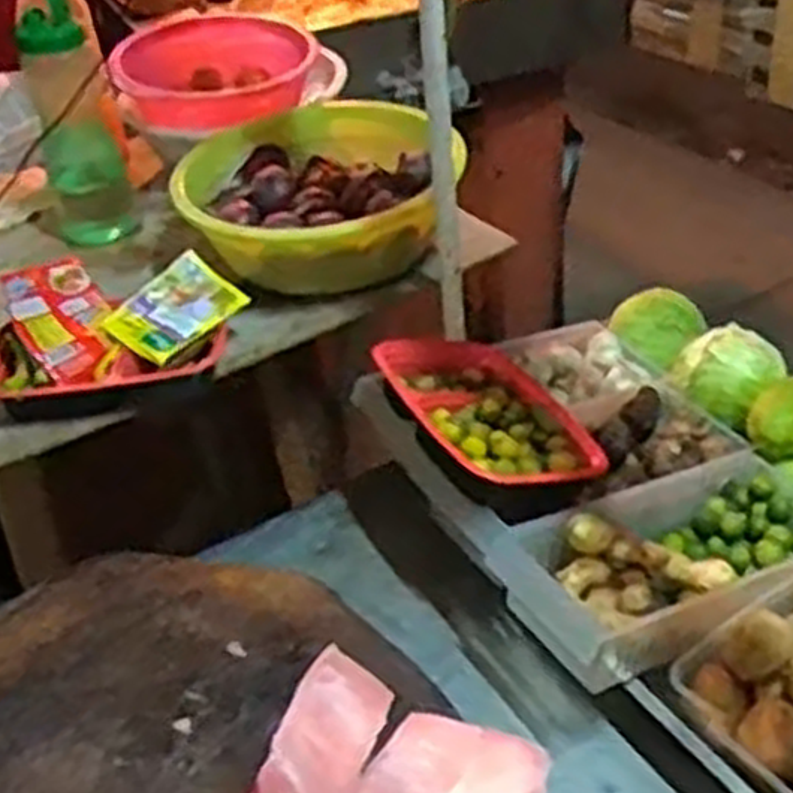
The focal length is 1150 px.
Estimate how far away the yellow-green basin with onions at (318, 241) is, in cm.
121.0
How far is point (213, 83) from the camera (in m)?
1.356
